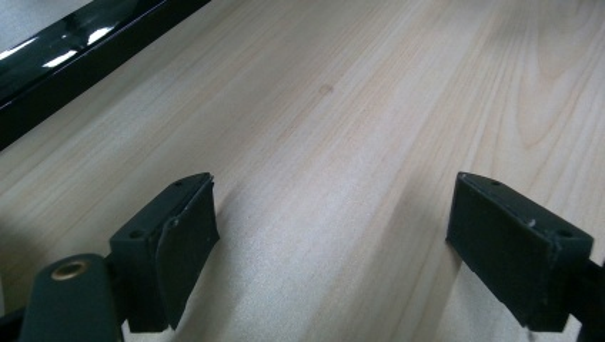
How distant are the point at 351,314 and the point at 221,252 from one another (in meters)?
0.04

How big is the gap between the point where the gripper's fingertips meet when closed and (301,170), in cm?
1.3

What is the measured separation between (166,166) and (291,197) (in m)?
0.05

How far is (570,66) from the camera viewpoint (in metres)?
0.14

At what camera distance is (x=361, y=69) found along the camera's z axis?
0.460ft

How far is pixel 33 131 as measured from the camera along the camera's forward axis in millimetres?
121

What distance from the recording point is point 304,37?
150mm

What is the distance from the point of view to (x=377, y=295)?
0.09m

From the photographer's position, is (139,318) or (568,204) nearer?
(139,318)

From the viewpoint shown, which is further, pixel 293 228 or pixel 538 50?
pixel 538 50

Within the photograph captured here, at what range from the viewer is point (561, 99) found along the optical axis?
133mm

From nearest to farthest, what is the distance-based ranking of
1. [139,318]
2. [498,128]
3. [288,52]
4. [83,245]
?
[139,318] → [83,245] → [498,128] → [288,52]

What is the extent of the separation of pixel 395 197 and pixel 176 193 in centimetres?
7.3

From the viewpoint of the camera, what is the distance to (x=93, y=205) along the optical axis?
0.352 feet

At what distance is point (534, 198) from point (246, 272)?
10.4cm

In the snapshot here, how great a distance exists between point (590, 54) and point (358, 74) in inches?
4.41

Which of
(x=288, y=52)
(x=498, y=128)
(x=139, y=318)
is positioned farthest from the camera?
(x=288, y=52)

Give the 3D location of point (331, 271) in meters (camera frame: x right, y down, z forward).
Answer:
(0.009, 0.032, 0.098)

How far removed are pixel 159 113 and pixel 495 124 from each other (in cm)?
13.8

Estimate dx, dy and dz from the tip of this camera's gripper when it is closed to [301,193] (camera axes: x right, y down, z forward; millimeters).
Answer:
(-10, 0, -3)

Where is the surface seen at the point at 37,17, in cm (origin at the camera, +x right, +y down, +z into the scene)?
(-13.4, -7.8, 15.5)

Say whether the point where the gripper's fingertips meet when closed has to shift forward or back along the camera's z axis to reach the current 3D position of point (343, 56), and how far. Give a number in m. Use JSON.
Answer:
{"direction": "forward", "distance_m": 0.031}

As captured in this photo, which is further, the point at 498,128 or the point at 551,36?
the point at 551,36

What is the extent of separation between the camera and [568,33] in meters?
0.15

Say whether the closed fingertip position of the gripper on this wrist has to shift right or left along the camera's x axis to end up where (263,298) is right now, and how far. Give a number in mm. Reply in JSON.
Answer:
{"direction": "left", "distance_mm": 22}

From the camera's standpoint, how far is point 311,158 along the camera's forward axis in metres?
0.12

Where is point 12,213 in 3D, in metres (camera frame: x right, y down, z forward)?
(-0.100, 0.014, 0.106)
